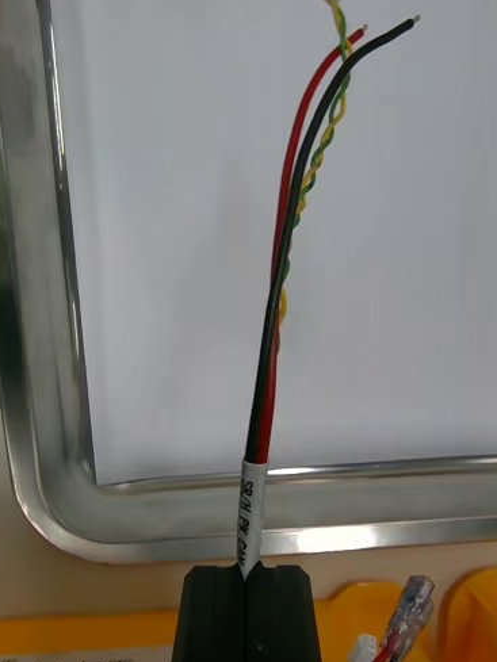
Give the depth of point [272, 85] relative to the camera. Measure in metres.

Roughly 0.200 metres.

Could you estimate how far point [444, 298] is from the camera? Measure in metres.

About 0.223 metres.

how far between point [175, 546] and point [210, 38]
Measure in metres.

~0.193 metres

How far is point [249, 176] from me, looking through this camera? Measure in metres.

0.207 metres from the camera.

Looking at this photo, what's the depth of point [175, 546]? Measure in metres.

The camera is 0.209 metres from point [175, 546].

